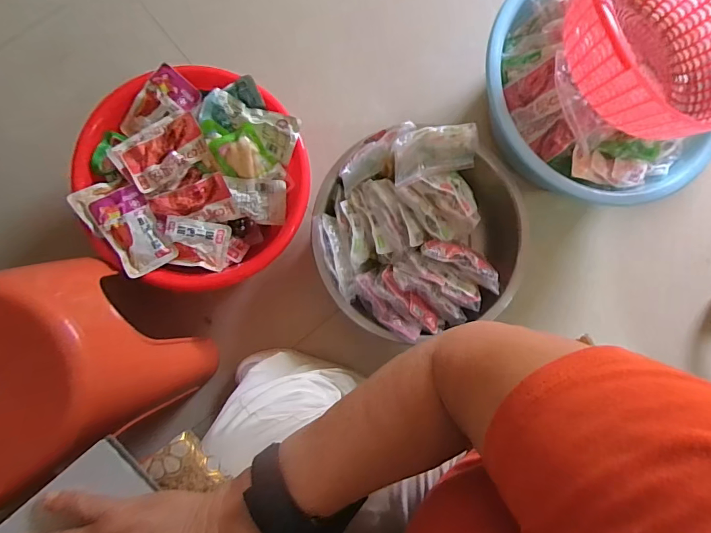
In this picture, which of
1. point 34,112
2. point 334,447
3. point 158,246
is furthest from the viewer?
point 34,112

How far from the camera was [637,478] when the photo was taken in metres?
0.134

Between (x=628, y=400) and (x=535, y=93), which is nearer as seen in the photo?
(x=628, y=400)

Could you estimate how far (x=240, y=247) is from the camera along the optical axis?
0.751 meters

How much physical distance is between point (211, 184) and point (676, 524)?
71.0cm

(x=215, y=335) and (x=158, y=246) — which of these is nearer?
(x=158, y=246)

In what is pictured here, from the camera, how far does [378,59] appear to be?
2.846 feet

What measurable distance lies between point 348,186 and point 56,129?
80.2 cm

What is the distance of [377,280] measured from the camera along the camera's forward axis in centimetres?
70.9

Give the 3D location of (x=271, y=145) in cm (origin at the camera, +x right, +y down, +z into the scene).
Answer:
(-13.8, -20.1, 71.1)

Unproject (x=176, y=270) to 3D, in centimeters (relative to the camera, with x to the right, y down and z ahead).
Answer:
(-30.0, 0.7, 73.2)

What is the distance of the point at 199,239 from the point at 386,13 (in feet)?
1.938

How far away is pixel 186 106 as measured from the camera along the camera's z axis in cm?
69.5

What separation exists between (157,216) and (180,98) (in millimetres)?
191

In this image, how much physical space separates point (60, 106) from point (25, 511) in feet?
3.314

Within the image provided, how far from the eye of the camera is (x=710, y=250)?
843 millimetres

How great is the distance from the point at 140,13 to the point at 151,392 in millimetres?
717

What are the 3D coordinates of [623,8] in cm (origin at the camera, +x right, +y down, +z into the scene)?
(45.0, -43.2, 67.7)

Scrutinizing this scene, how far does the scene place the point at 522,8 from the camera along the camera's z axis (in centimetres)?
73.4

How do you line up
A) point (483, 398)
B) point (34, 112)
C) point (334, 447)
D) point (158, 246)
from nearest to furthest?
1. point (483, 398)
2. point (334, 447)
3. point (158, 246)
4. point (34, 112)

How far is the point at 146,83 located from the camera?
697 mm

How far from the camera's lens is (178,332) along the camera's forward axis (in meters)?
0.754
